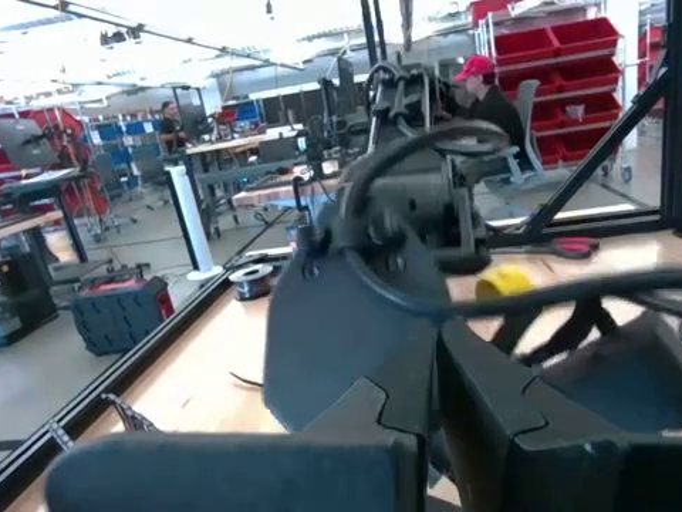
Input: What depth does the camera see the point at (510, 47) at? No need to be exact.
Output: Roughly 385 cm
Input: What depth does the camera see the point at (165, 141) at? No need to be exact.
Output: Roughly 459 cm
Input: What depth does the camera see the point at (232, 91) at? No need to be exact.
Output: Roughly 456 cm
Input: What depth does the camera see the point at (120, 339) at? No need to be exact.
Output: Roughly 279 cm
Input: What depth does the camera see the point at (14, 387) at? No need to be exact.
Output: Roughly 265 cm
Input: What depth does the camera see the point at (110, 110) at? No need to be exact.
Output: Roughly 470 cm
